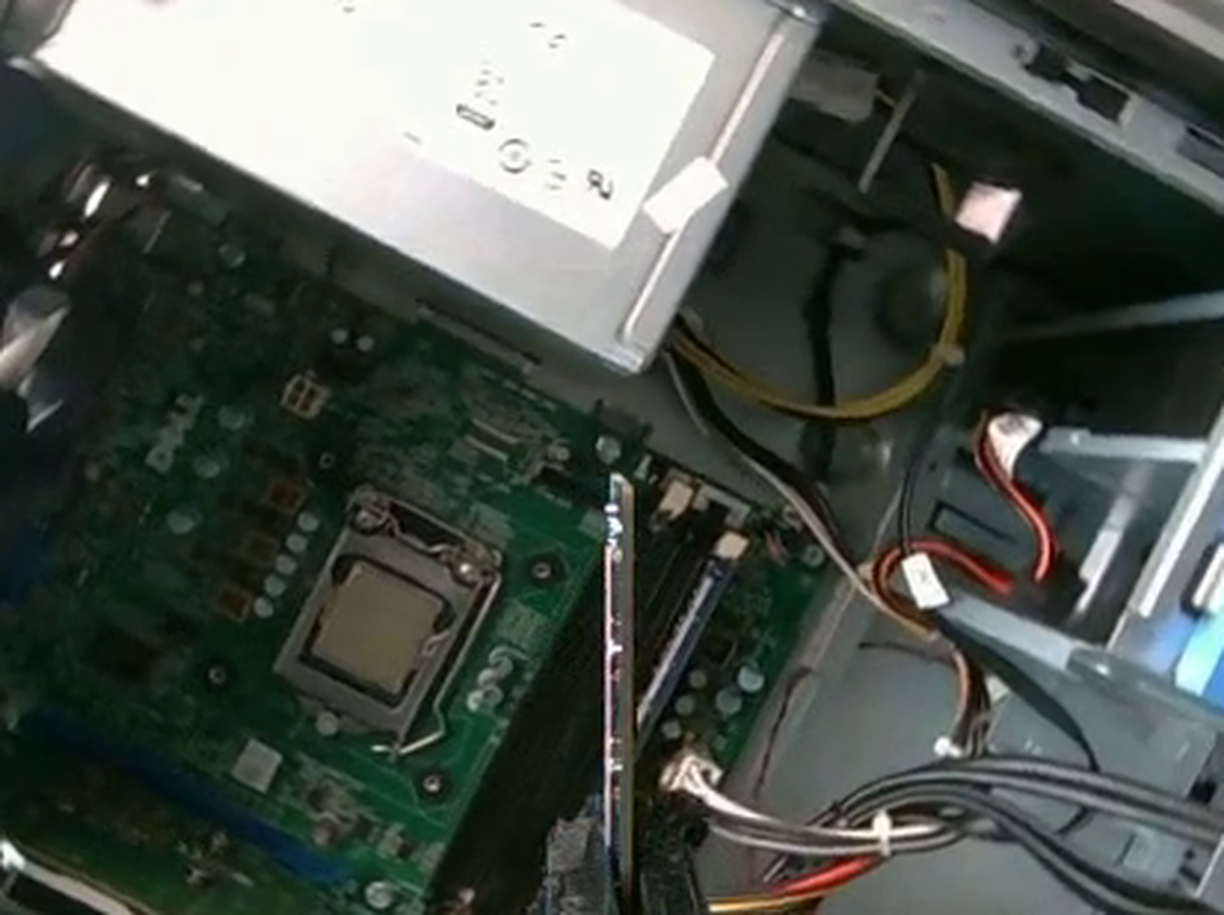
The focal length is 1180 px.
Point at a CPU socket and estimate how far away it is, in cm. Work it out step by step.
Pixel: (404, 593)
Opposite edges: (335, 709), (437, 521)
Apparent span = √((437 - 335)² + (709 - 521)²) = 214 px
True span ≈ 6.5 cm
Distance = focal length · true span / apparent span = 1180 · 6.5 / 214 = 35.8 cm
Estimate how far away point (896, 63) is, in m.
0.254
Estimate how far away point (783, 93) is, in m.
0.228
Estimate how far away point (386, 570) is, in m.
0.361
